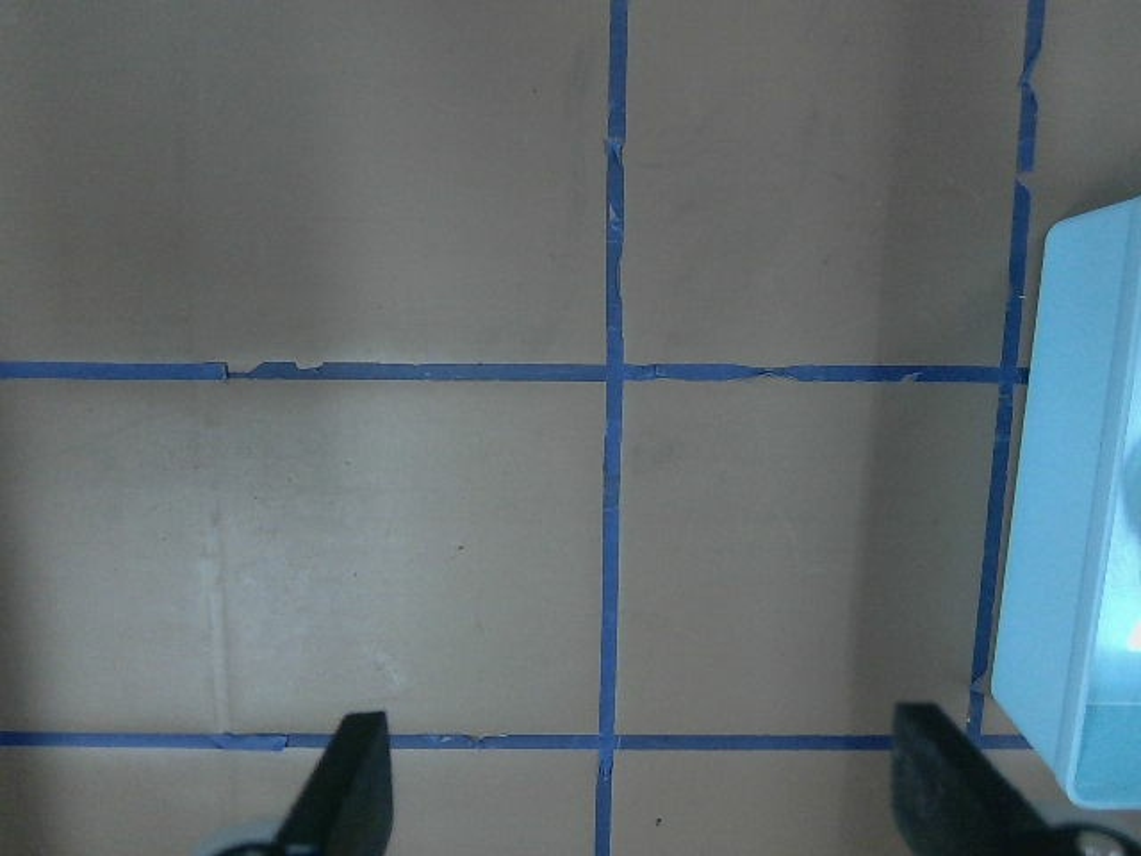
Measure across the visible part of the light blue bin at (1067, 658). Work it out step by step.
True size ≈ 30.9 cm
Edges: (1066, 220), (1066, 792)
Apparent size = 792 - 220 = 572 px
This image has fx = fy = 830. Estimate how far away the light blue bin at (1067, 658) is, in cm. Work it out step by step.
Depth = focal length · true size / apparent size = 830 · 30.9 / 572 = 44.8 cm
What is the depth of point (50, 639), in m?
0.524
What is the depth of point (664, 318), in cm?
49.3
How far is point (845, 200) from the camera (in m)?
0.483
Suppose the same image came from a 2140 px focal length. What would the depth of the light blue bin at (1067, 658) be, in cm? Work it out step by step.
Depth = focal length · true size / apparent size = 2140 · 30.9 / 572 = 115.6 cm
